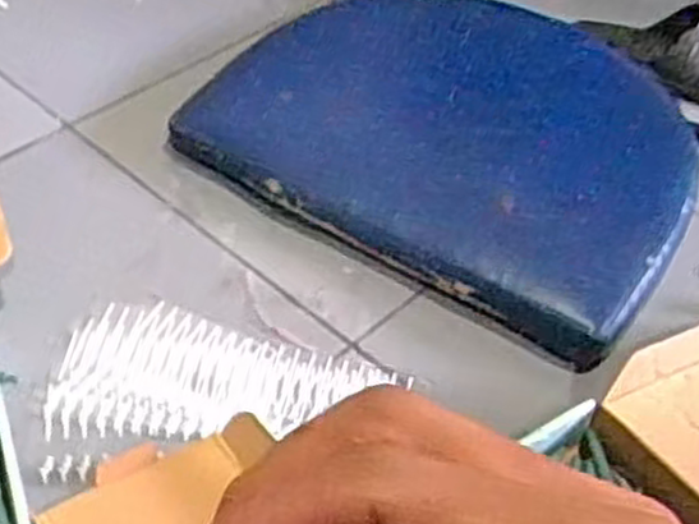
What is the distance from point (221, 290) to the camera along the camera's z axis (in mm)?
879

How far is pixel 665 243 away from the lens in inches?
36.11

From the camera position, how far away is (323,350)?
0.85m

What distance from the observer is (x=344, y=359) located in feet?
2.76

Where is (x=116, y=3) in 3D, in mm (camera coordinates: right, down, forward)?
(-278, -308, 1178)

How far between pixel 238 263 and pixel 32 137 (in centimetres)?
26.4

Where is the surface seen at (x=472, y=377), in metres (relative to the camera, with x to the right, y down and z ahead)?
(0.104, 0.099, 0.848)

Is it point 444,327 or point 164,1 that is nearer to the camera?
point 444,327

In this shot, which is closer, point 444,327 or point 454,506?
point 454,506

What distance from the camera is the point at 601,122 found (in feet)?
3.29

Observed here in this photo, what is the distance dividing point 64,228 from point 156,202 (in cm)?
9.4

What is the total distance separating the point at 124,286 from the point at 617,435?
1.420 ft

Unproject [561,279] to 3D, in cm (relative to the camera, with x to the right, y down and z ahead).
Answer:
(18.4, 1.6, 88.1)

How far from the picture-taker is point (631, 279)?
878mm

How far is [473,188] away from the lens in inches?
37.24

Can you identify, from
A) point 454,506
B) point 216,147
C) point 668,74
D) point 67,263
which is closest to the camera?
point 454,506

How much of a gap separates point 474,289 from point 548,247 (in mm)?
77

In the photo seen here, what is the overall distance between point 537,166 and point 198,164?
1.078 feet

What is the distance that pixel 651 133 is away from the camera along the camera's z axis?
100.9cm

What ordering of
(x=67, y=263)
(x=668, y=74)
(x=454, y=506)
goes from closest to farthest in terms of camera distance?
(x=454, y=506) → (x=67, y=263) → (x=668, y=74)

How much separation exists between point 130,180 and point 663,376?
51.9cm

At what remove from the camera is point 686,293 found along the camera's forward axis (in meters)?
0.94

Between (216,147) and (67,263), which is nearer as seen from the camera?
(67,263)
